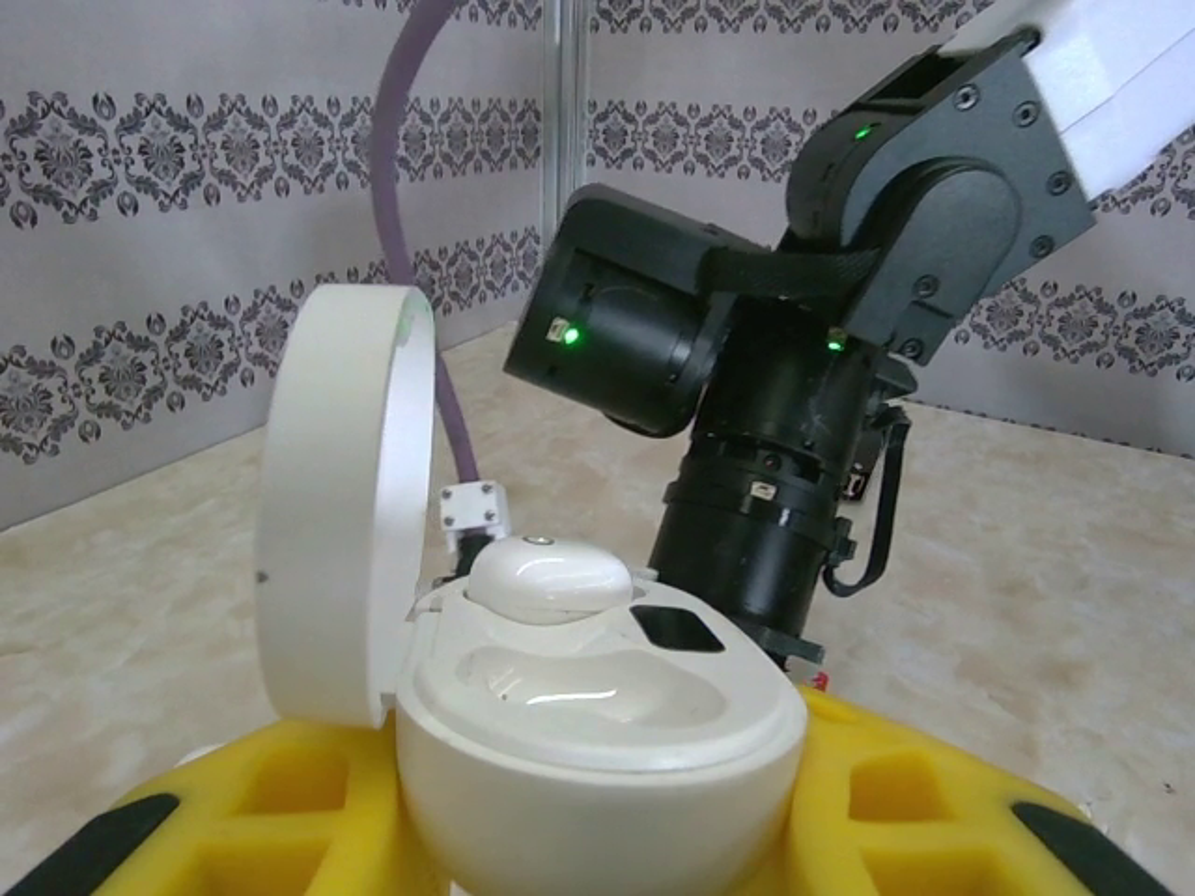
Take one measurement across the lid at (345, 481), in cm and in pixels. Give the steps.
Real size ≈ 4.2 cm
Opposite edges: (324, 718), (364, 285)
Size in pixels = √((364 − 324)² + (718 − 285)²) = 435 px
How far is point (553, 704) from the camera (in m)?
0.069
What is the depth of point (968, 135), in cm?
19.7
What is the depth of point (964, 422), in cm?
62.7
